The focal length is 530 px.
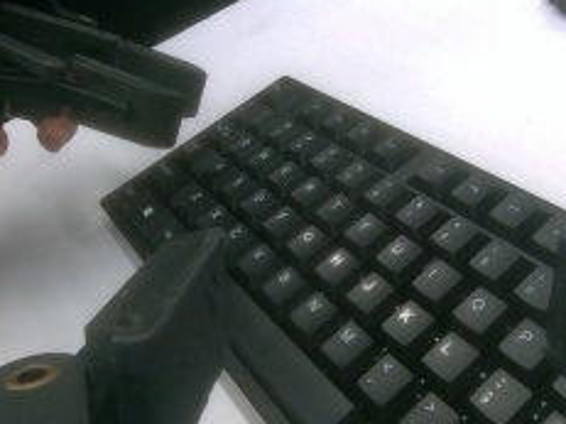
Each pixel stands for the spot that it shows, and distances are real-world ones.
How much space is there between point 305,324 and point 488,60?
0.680ft

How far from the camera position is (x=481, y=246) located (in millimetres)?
187

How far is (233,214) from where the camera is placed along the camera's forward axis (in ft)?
0.815

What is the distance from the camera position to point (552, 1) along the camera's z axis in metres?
0.324

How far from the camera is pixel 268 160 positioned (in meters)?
0.260

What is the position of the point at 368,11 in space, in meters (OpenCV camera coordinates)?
(0.064, -0.147, 0.390)

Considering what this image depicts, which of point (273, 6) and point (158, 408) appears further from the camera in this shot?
point (273, 6)

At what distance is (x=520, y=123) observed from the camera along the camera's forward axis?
0.256 metres

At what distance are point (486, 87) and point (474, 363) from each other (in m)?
0.182

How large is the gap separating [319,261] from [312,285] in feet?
0.033

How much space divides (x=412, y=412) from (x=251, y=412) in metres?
0.064

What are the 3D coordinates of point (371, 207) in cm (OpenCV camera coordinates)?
(3.7, -0.2, 21.8)

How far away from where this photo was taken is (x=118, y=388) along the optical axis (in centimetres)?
6.7

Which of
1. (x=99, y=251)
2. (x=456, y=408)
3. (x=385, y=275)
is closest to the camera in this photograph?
(x=456, y=408)

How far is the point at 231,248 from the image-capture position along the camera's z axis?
0.226 m

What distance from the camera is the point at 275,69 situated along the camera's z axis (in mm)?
365

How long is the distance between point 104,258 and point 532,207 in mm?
203

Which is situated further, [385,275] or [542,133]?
[542,133]

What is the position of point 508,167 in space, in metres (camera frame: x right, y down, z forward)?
(0.104, -0.020, 0.237)

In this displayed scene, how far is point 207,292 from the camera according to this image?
87 mm

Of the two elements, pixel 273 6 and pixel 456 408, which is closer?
pixel 456 408

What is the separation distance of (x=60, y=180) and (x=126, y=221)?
0.098m

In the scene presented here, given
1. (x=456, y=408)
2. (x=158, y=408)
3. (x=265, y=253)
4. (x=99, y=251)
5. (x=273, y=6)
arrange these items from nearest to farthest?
(x=158, y=408) < (x=456, y=408) < (x=265, y=253) < (x=99, y=251) < (x=273, y=6)
